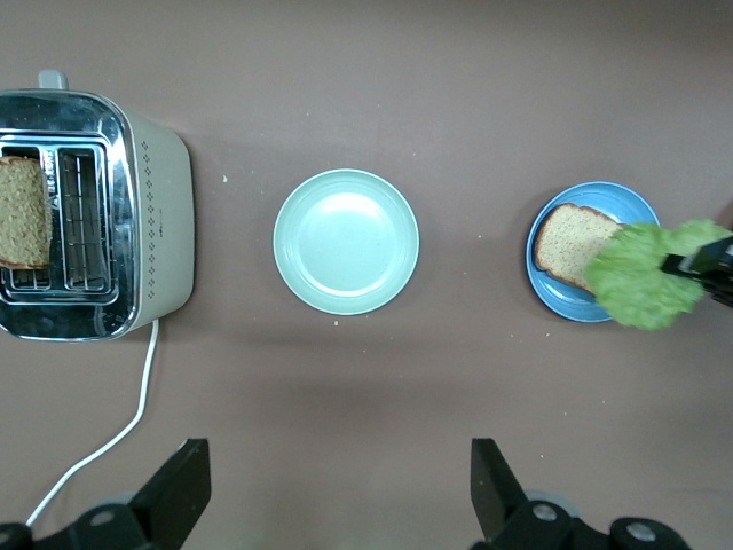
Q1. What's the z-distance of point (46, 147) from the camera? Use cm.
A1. The depth is 42.6 cm.

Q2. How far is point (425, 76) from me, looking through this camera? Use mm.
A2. Estimated at 605 mm.

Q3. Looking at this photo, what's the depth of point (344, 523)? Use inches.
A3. Point (344, 523) sits about 26.9 in away.

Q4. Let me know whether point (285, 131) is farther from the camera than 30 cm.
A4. yes

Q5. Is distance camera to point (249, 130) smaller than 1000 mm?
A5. yes

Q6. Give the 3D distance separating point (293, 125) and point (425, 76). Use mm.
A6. It comes to 193 mm.

